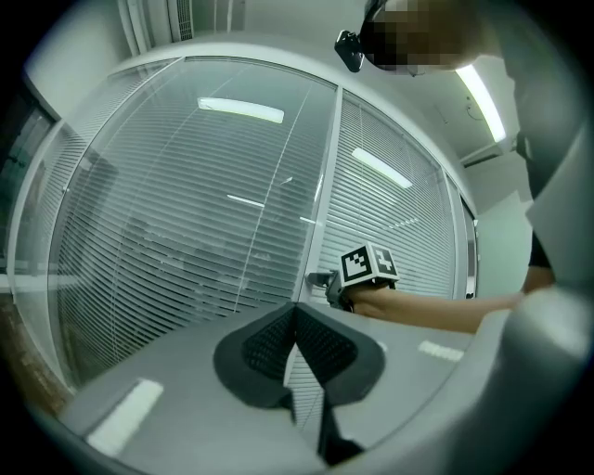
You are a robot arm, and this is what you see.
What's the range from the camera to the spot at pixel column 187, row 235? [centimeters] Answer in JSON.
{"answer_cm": 32.8}
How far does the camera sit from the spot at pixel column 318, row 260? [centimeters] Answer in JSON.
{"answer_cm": 39.3}
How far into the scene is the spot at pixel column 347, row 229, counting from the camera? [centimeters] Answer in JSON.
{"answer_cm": 47.1}
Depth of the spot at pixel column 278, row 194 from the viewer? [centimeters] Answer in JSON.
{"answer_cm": 42.0}
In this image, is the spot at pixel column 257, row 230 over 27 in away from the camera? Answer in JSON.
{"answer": false}
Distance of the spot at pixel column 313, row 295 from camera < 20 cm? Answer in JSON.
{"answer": false}
